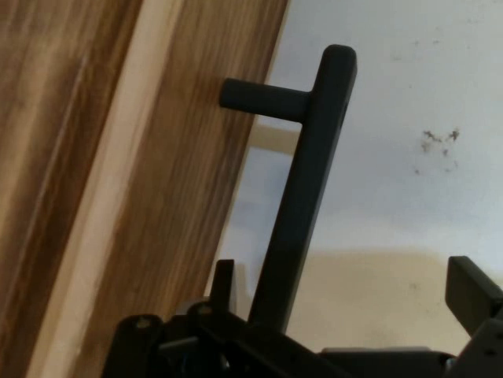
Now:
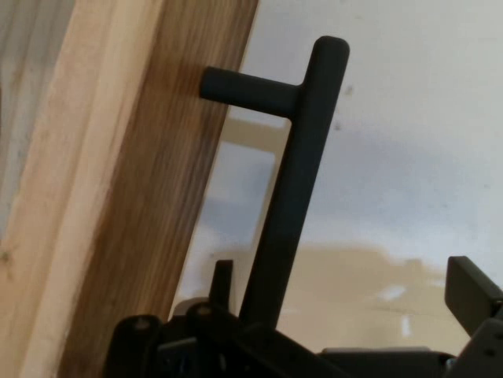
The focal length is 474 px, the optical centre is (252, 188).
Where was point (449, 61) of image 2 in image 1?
out of view
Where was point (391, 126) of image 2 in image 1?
out of view
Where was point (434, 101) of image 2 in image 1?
out of view
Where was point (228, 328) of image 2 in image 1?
on the gripper
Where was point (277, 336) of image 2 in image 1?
on the gripper
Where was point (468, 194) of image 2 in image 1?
out of view
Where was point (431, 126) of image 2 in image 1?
out of view
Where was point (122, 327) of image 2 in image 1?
on the gripper
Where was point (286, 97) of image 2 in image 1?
moved
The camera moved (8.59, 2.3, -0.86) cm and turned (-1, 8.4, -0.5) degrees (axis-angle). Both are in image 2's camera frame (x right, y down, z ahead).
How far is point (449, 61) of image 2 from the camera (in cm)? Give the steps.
Match in image 1: out of view, so can't triangulate
Depth by eye ≈ 24.7 cm
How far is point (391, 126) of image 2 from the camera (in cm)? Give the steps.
Match in image 1: out of view, so can't triangulate
Depth by eye ≈ 24.7 cm
